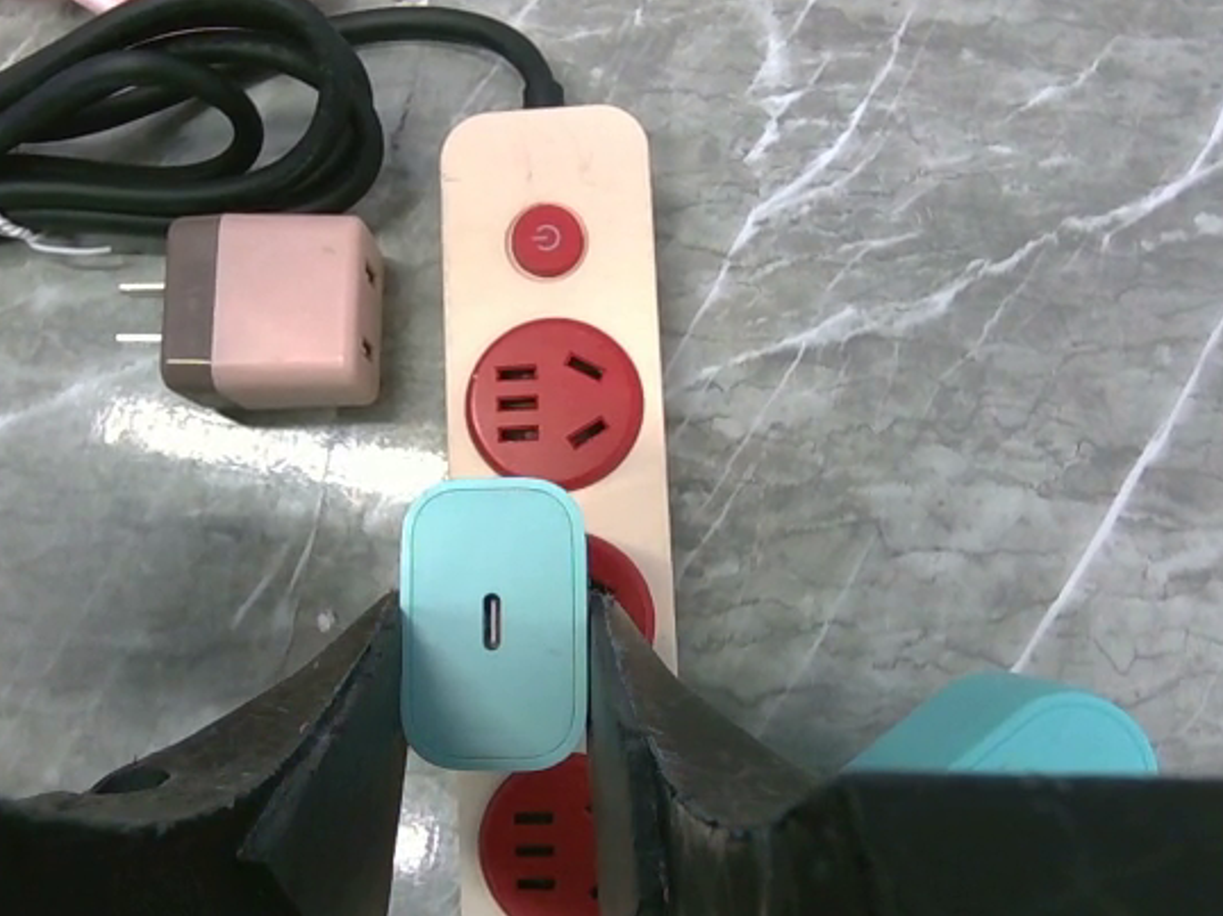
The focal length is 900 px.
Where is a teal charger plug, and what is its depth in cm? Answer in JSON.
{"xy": [494, 548], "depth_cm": 13.2}
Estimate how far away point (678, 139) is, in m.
0.221
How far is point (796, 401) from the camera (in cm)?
21.2
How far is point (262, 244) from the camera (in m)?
0.197
